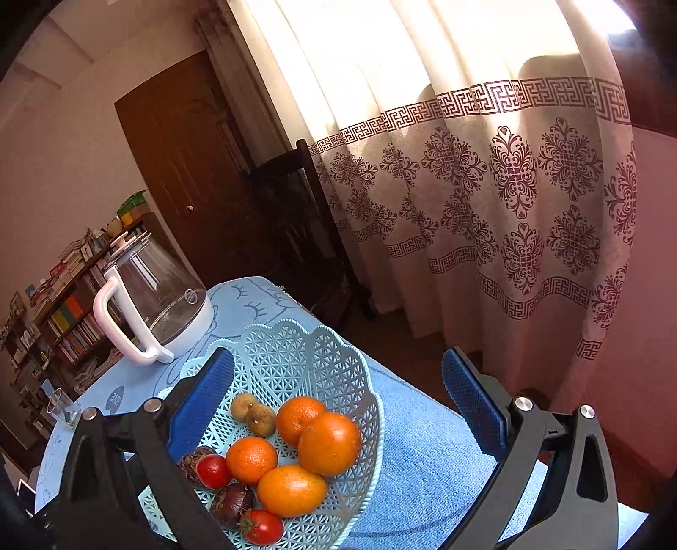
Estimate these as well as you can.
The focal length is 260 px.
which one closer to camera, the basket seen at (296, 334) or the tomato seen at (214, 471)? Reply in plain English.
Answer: In the depth comparison of the basket seen at (296, 334) and the tomato seen at (214, 471), the closer one is the tomato.
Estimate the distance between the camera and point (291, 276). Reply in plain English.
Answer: Relative to the camera, point (291, 276) sits at a depth of 1.521 m.
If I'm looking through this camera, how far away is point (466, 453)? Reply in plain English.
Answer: The scene depth at point (466, 453) is 0.116 m.
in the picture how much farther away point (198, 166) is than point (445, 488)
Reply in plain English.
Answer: Measured from the camera, point (198, 166) sits behind point (445, 488) by 1.487 m.
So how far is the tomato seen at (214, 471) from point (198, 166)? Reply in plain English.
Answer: The distance separating the tomato seen at (214, 471) and point (198, 166) is roughly 1.971 m.
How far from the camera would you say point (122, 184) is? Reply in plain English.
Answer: Along the camera's viewing axis, point (122, 184) is 1.332 m out.
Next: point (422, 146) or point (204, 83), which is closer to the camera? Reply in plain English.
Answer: From the camera's viewpoint, the closer of point (422, 146) and point (204, 83) is point (422, 146).
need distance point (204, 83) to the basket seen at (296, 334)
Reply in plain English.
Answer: The direct distance between point (204, 83) and the basket seen at (296, 334) works out to 2.148 m.
